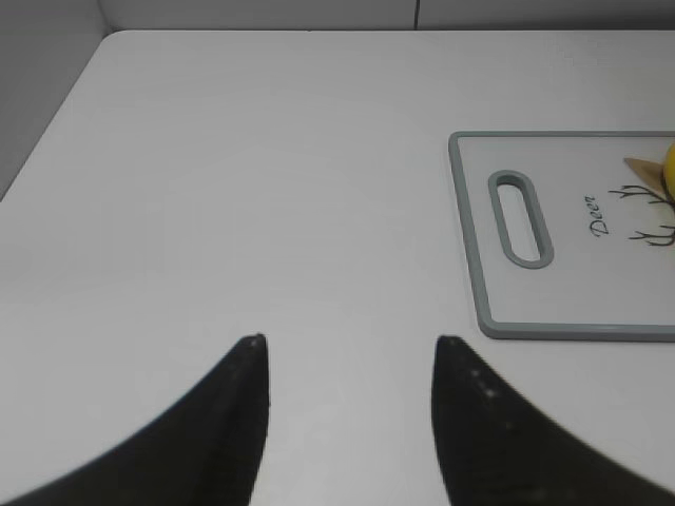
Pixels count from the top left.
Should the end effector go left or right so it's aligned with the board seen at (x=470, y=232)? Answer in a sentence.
Relative to the gripper, the board seen at (x=470, y=232) is on the right.
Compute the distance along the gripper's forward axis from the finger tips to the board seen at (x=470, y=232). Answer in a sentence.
The approach-axis offset between the TCP and the board seen at (x=470, y=232) is 30.8cm.
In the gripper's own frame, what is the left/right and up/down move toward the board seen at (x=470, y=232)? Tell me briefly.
Go 10.5cm to the right and 7.6cm down.
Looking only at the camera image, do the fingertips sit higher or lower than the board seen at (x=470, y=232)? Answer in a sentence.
In the camera image, the fingertips appear lower than the board seen at (x=470, y=232).
